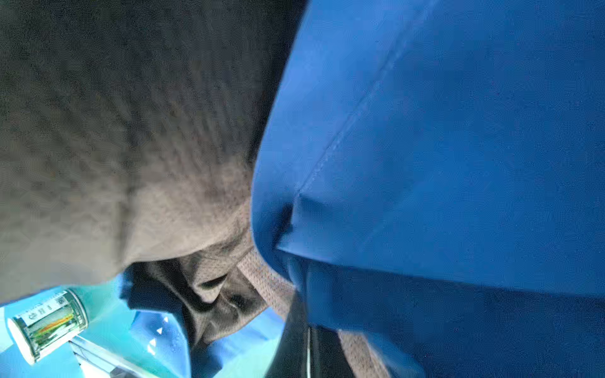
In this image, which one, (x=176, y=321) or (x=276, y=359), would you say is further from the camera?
(x=176, y=321)

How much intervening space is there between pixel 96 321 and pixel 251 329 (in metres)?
0.357

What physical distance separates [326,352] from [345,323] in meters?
0.030

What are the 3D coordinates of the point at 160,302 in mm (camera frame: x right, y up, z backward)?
(-101, -84, -149)

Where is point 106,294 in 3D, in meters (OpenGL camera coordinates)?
(-0.278, -0.157, -0.298)

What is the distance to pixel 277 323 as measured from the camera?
156mm

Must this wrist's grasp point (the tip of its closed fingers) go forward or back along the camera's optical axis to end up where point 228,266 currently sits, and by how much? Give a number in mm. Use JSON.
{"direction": "forward", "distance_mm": 42}

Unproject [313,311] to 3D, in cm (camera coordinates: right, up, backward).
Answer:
(0.3, -4.5, -7.6)

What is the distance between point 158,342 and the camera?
0.168 m

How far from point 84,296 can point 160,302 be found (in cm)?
32.4

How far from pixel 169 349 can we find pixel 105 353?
33.8 centimetres

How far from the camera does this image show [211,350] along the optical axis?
20.3cm

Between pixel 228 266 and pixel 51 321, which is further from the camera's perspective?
pixel 51 321

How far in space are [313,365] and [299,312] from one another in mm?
16

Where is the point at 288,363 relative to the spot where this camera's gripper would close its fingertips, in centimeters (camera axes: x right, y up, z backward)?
(-0.3, 0.3, 3.7)

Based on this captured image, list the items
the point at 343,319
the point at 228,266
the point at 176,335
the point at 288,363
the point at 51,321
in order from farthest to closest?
the point at 51,321 → the point at 176,335 → the point at 228,266 → the point at 343,319 → the point at 288,363

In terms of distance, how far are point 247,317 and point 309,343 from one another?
11.0 centimetres

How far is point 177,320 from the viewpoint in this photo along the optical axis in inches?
6.04

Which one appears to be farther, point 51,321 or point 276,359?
point 51,321

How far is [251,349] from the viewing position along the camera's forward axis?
0.177 meters

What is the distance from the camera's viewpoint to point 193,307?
0.513 ft

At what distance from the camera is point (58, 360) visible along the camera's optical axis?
1.452 feet

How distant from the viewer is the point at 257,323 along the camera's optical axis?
0.538ft

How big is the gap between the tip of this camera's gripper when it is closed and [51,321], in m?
0.480

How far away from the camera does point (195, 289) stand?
0.148 metres

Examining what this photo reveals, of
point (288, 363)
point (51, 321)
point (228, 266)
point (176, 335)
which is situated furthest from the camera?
point (51, 321)
